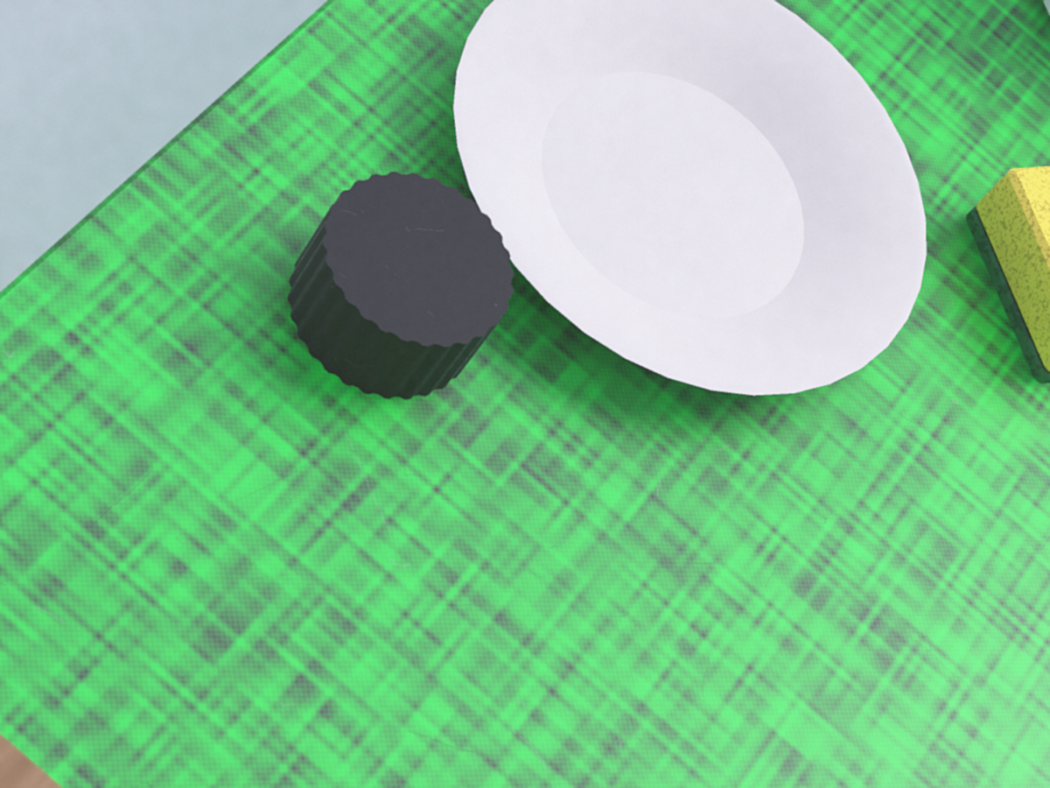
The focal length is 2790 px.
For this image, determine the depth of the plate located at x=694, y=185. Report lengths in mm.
885 mm

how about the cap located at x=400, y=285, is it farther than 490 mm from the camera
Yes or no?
yes

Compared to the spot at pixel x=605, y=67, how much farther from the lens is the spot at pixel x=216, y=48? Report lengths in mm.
787 mm

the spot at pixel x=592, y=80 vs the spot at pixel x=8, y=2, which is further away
the spot at pixel x=8, y=2

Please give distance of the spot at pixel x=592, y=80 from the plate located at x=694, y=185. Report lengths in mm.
47 mm

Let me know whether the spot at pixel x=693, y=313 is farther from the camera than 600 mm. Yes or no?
yes

